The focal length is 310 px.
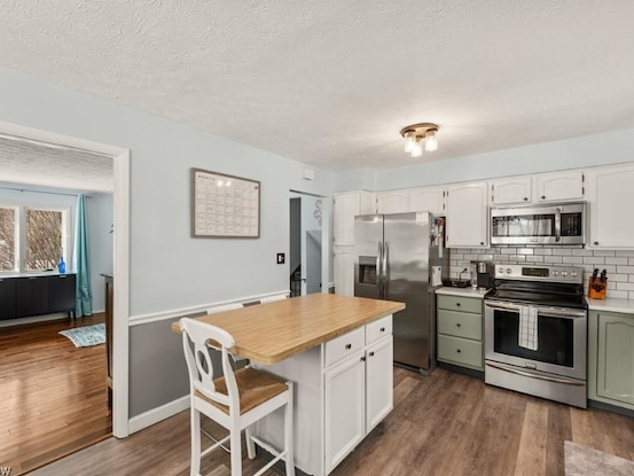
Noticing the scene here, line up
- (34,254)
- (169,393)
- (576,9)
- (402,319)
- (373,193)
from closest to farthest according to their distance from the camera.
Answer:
(576,9), (169,393), (402,319), (373,193), (34,254)

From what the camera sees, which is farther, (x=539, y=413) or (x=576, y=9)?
(x=539, y=413)

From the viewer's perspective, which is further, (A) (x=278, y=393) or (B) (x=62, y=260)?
(B) (x=62, y=260)

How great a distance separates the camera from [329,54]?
1655mm

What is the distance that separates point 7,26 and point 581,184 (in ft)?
13.9

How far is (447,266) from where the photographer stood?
3956 mm

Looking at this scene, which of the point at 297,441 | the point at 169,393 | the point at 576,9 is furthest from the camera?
the point at 169,393

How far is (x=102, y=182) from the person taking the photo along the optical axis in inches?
194

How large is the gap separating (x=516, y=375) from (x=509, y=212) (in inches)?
62.1

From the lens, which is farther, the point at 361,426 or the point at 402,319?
the point at 402,319

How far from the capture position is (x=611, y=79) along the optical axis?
1922 mm

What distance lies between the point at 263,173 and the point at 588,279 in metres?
3.43

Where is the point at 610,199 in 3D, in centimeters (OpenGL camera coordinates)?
(262, 35, -282)

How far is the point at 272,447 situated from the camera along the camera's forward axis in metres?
1.91

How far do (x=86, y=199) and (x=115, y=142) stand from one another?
4631 millimetres

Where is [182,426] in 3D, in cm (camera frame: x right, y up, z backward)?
(-104, -146, -241)

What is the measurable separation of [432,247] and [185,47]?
2.88 metres

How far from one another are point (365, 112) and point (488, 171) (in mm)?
1913

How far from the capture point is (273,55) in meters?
1.67

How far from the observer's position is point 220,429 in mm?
2366

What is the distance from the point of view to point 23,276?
4940 millimetres

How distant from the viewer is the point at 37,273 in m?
5.32

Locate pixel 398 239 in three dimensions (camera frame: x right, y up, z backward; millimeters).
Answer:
(919, -13, -3546)
